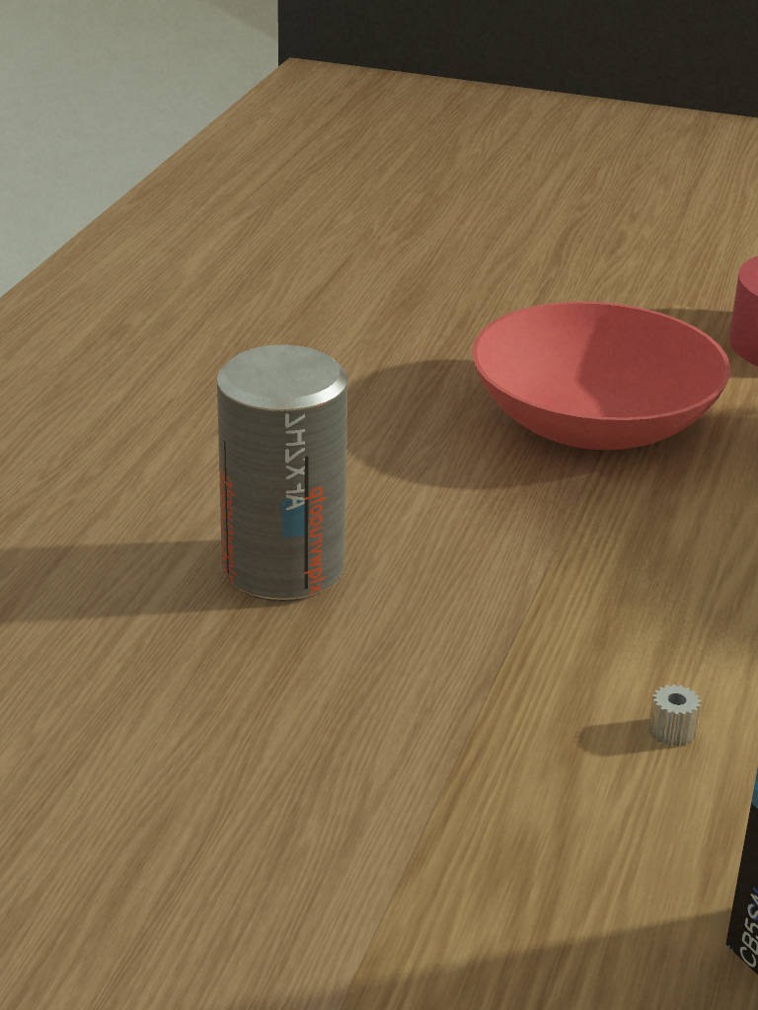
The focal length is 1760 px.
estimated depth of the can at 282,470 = 884 millimetres.
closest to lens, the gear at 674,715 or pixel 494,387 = The gear at 674,715.
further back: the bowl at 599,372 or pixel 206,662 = The bowl at 599,372.
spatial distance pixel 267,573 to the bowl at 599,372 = 325 millimetres.
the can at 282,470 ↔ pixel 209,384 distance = 265 millimetres.
